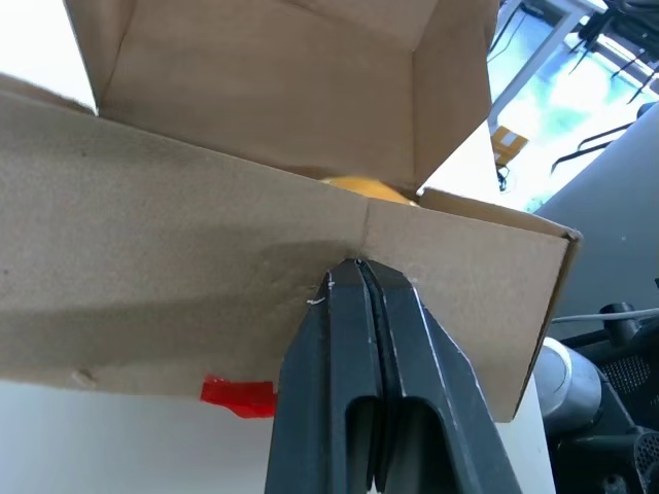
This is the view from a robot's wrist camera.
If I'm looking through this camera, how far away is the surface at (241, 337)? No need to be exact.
10 centimetres

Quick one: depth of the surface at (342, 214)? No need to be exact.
10 centimetres

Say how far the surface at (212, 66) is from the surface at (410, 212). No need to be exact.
19 centimetres

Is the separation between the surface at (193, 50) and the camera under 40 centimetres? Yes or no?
yes

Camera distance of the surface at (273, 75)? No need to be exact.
22 centimetres

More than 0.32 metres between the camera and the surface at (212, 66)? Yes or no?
no

